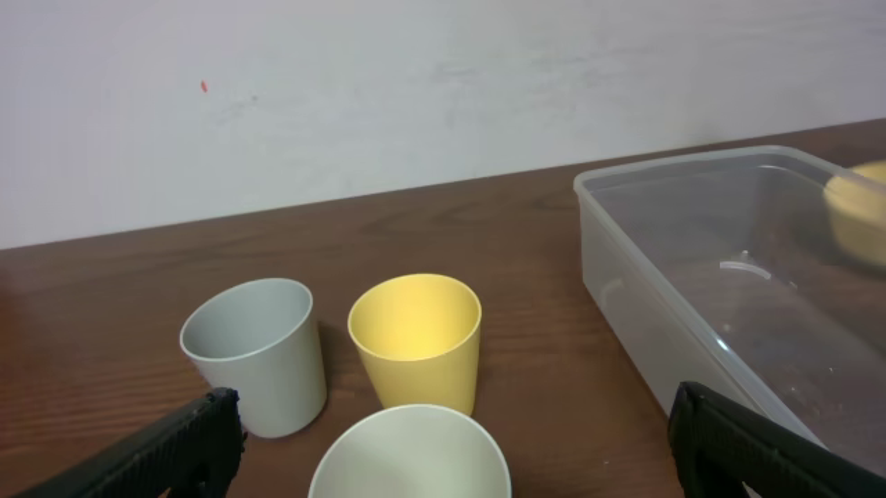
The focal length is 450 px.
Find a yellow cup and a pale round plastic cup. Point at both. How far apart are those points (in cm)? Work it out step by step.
Yellow cup: at (413, 320), depth: about 30.0 cm
Pale round plastic cup: at (247, 339), depth: about 30.5 cm
Gap in the image plane: about 11.5 cm
Depth gap = 30.5 - 30.0 = 0.5 cm
Straight-line distance = sqrt(gap in the image plane^2 + depth gap^2) = sqrt(11.5^2 + 0.5^2) = 11.5 cm
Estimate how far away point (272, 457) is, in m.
0.281
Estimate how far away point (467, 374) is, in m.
0.261
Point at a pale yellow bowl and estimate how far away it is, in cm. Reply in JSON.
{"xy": [856, 201], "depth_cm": 29.4}
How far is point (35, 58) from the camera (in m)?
0.470
